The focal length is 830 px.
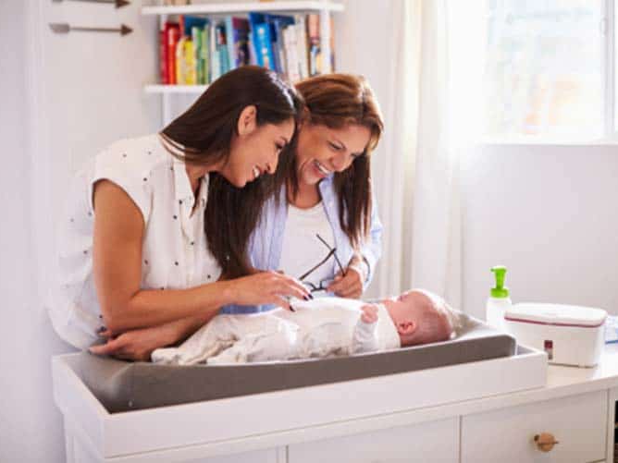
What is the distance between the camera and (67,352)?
2.23 m

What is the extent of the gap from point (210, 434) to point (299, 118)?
670 millimetres

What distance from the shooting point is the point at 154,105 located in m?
3.48

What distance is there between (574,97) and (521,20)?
350 millimetres

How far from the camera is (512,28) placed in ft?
10.0

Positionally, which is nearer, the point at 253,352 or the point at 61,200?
the point at 253,352

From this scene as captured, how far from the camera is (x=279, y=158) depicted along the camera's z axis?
1.92 metres

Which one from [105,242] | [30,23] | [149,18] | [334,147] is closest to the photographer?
[105,242]

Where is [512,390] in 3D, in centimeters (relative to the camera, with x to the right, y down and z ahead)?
(41, 32, 166)

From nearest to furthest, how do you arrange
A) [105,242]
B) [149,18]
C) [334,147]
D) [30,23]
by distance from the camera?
[105,242]
[334,147]
[30,23]
[149,18]

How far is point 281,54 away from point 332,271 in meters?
1.33

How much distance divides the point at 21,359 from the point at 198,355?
1.52 meters

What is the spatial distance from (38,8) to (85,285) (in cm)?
164

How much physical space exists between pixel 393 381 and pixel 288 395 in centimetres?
21

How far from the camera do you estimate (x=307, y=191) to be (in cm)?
211

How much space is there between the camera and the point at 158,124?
3499mm

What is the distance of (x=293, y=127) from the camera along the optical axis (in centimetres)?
165

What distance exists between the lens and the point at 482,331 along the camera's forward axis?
176 cm

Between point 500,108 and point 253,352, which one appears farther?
point 500,108

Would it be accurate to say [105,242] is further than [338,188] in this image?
No

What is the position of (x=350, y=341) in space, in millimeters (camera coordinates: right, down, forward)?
(81, 216, 1625)

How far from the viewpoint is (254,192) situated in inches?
67.5

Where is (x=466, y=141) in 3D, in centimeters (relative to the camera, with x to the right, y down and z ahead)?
(59, -33, 308)
